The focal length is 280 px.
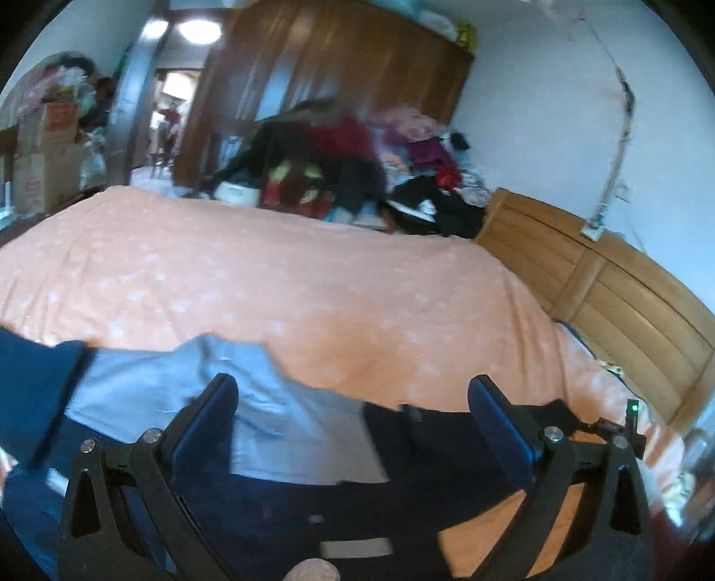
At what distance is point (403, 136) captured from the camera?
1.631m

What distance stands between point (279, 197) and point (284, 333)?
1.340 metres

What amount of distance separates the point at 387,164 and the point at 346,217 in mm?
485

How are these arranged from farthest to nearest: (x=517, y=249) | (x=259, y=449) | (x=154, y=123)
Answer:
(x=154, y=123) → (x=517, y=249) → (x=259, y=449)

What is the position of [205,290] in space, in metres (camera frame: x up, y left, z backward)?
(0.021, 0.311, -0.545)

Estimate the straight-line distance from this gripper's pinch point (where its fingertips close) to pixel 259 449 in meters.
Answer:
0.269

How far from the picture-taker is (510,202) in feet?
4.192

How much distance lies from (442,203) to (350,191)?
543mm

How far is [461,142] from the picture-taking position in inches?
65.39

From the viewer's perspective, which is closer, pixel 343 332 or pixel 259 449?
pixel 259 449

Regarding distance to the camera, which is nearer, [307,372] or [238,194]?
[307,372]

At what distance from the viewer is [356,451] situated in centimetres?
36.6

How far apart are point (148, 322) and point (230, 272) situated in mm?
270

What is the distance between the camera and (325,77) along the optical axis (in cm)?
163.7

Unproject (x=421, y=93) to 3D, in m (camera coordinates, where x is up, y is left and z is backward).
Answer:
(1.798, -0.631, -1.866)

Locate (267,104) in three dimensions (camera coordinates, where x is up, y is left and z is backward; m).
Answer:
(1.499, 0.623, -1.679)

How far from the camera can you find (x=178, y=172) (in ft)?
5.813

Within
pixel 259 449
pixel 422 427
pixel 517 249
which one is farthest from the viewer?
pixel 517 249

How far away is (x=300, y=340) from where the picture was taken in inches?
20.89

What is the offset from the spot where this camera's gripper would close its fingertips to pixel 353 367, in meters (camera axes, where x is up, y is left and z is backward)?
(-0.092, -0.010, -0.387)

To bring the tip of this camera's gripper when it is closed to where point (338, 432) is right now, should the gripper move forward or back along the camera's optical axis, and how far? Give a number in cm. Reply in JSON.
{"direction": "forward", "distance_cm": 25.6}

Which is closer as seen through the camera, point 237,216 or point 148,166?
point 237,216

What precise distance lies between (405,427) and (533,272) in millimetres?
1051

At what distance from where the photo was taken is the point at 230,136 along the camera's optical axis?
174.0 cm

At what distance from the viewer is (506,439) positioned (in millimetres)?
75

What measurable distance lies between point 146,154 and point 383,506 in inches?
106.96

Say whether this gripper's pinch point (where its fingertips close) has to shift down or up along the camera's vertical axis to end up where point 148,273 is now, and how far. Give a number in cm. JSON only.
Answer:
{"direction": "up", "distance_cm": 9.5}
